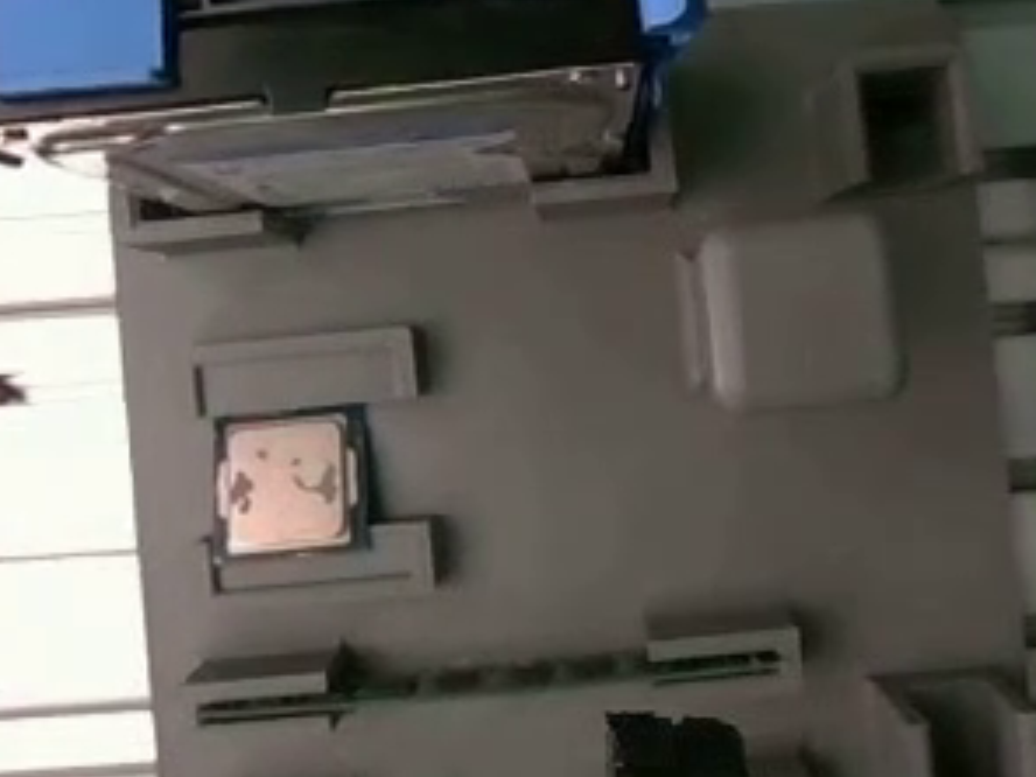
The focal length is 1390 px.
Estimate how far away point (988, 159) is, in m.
0.36
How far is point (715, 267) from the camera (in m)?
0.21
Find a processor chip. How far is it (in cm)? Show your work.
Position in the image: (285, 477)
Edges: (220, 489), (360, 479)
Size in pixels = sqrt((360 - 220)^2 + (489 - 479)^2) = 140 px
Physical size ≈ 3.4 cm
Distance = focal length * physical size / size in pixels = 1390 * 3.4 / 140 = 33.8 cm
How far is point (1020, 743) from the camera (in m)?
0.31
